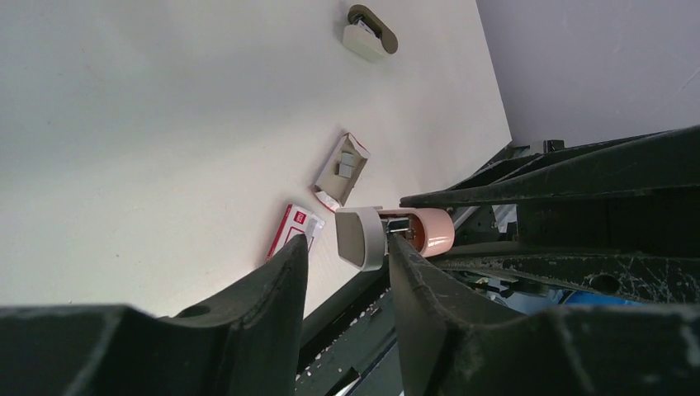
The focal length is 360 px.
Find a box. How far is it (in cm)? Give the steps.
Position in the image: (333, 186)
Edge pixels: (326, 163), (356, 180)
Size in pixels = √((356 − 326)² + (180 − 163)²) = 34 px
Actual size ≈ 3.8 cm
Distance from the camera = focal length × actual size / size in pixels = 360 × 3.8 / 34 = 40.2 cm
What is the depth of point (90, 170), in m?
0.236
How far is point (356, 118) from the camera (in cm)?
39.7
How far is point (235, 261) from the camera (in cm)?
30.0
